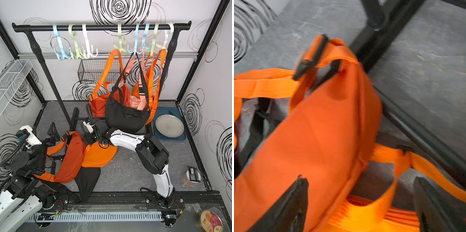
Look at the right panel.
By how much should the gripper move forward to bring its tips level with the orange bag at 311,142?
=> 2.0 inches.
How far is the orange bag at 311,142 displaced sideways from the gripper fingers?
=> Left 1.9 inches.
